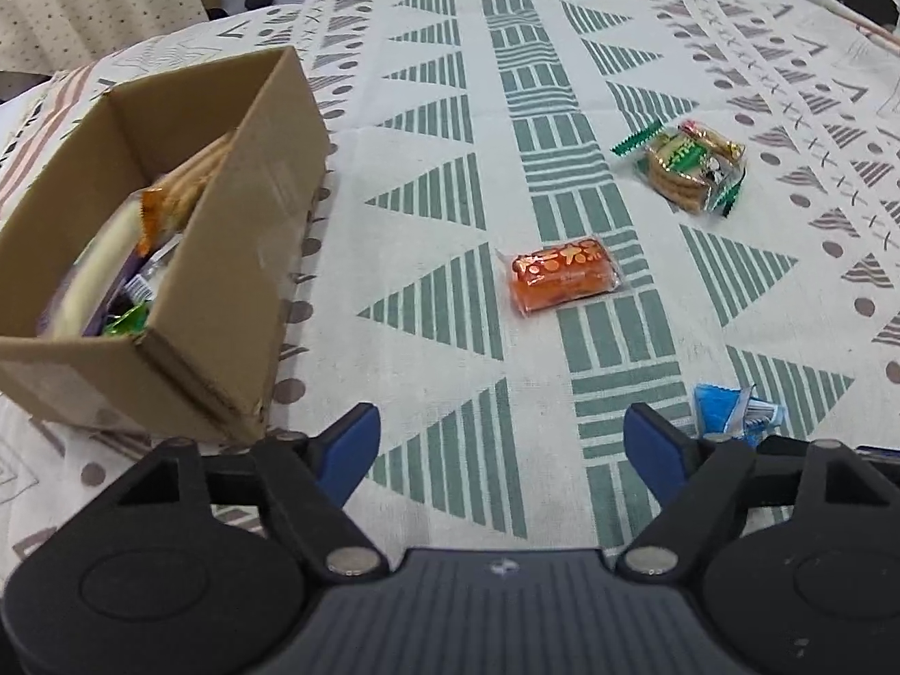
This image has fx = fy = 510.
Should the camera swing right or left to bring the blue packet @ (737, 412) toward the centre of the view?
right
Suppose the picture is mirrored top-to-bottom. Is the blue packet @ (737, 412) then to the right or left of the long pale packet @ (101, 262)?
right
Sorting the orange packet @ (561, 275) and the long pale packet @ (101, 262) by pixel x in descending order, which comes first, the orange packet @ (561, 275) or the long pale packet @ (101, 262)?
the orange packet
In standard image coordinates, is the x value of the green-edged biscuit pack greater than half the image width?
yes
